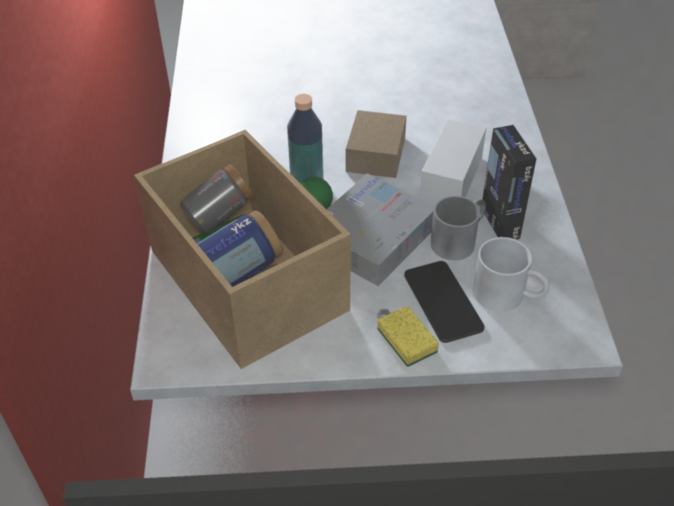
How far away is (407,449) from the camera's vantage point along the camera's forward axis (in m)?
2.220

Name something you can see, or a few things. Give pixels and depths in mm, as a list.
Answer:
- bottle (305, 140): 1459 mm

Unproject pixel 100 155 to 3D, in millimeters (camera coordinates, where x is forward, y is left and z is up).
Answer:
(1862, 515, 212)

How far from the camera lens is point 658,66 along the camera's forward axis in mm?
3421

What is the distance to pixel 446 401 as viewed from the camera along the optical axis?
2321 mm

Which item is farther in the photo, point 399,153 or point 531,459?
point 399,153

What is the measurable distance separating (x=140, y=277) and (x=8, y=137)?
96.9 centimetres

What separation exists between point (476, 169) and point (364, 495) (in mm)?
776

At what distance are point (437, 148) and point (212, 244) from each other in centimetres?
48.1

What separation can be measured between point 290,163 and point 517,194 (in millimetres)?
404

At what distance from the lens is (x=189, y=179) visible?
4.556 feet

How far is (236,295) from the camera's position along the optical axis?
1.165 meters

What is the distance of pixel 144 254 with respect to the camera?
7.578 ft

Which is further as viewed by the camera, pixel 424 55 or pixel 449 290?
pixel 424 55

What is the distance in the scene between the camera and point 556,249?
144.4 centimetres

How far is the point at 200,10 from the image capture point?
1.994 metres

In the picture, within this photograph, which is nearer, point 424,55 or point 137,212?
point 424,55

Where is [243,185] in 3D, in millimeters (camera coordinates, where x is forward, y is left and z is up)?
(1337, 147, 106)
